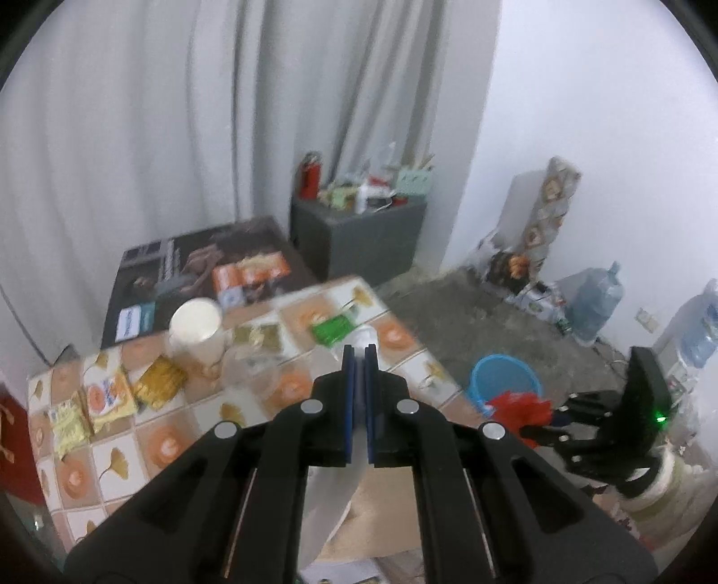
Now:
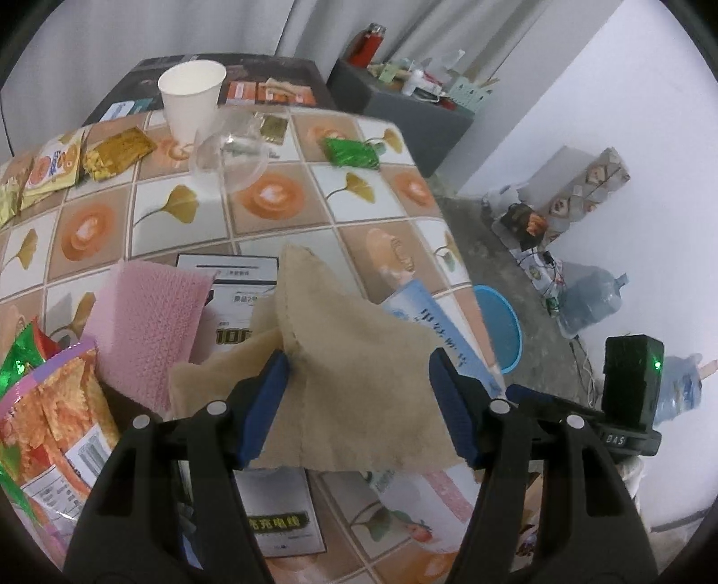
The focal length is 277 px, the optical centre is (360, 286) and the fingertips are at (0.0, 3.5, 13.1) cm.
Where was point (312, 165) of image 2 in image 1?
[310, 353]
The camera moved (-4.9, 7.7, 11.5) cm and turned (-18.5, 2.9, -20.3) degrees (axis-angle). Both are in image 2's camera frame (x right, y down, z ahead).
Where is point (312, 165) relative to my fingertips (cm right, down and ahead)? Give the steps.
Same point in image 1: (310, 353)
Lens distortion: too large to triangulate
Depth ~ 29.9 cm
Right of the camera ~ -5.7 cm
Down from the camera ~ -14.2 cm
Offset = (right, down, depth) - fingertips = (-5.7, -14.2, 29.9) - (0.0, 3.5, 13.1) = (-5.7, -17.7, 16.8) cm
Between the fingers? no
